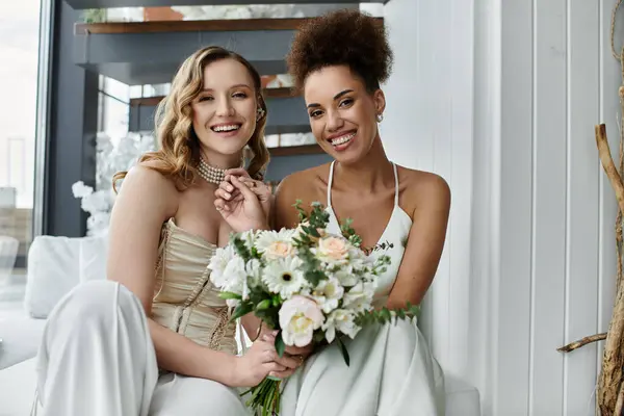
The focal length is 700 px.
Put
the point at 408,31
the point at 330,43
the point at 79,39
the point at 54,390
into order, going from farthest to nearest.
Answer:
the point at 79,39 > the point at 408,31 > the point at 330,43 > the point at 54,390

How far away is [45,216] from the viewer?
5.57 meters

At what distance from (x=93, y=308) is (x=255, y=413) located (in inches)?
23.9

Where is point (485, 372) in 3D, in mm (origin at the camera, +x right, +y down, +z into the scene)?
(624, 594, 2525)

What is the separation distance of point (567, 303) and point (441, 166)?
28.4 inches

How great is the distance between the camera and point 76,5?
4.60m

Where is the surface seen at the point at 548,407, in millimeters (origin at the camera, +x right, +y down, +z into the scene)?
(866, 729, 2564)

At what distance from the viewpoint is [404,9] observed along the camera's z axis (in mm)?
3418

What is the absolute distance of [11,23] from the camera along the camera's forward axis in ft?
15.3

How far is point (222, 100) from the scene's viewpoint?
2.16 m

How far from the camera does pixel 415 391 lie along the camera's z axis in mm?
1688

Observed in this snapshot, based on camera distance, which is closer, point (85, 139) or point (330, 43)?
point (330, 43)

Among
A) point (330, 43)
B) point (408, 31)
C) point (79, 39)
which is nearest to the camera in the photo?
point (330, 43)

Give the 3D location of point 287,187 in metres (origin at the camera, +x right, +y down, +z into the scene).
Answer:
(-0.08, -0.07, 2.42)

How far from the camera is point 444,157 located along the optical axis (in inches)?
111

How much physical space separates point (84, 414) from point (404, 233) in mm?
1171

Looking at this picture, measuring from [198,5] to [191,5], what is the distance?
0.23 ft

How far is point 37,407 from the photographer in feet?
5.28

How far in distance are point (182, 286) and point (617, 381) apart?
5.22ft

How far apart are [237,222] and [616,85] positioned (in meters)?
1.53

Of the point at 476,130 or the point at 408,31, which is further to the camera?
the point at 408,31

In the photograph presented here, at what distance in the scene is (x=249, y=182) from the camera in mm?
2168
